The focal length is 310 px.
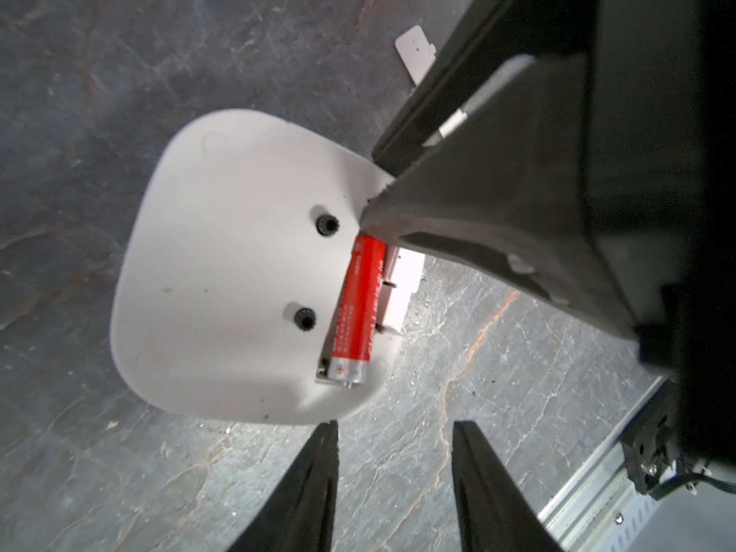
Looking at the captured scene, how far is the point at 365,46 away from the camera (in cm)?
13.5

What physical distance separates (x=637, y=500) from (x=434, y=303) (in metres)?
0.307

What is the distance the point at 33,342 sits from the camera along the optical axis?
0.360ft

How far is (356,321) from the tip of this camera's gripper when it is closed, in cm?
3.6

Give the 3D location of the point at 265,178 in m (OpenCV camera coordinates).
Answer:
(-0.030, -0.027, 0.092)

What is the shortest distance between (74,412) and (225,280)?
79 mm

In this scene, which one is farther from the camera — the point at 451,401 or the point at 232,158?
the point at 451,401

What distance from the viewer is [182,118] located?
0.115 meters

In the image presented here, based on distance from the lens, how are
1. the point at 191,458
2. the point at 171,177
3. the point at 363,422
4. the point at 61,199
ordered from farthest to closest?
the point at 363,422, the point at 191,458, the point at 61,199, the point at 171,177

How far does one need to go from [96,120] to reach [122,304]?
0.066 m

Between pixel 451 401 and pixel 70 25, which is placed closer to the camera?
pixel 70 25

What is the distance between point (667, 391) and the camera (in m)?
0.273

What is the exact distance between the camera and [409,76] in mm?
144

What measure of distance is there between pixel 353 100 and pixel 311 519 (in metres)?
0.143

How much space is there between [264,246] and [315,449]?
55 mm

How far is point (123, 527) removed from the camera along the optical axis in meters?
0.126

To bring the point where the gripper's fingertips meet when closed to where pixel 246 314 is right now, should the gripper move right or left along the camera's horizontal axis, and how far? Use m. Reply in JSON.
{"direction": "left", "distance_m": 0.042}

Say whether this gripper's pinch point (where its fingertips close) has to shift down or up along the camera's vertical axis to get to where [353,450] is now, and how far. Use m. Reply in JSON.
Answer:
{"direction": "down", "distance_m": 0.035}

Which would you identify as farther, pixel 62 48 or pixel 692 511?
pixel 692 511

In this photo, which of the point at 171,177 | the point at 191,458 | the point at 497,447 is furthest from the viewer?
the point at 497,447

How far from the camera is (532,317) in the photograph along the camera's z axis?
198 millimetres

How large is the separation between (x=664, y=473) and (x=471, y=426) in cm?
33.2

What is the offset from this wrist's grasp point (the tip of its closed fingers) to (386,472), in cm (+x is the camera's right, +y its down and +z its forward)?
(0.4, 5.1, 7.3)

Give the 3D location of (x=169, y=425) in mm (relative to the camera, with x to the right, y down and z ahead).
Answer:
(-78, 55, 128)

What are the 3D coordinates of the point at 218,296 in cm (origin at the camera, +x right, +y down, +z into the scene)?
(-4.2, 0.5, 9.2)

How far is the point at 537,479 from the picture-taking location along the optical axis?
222 millimetres

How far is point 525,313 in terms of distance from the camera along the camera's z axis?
19.5 cm
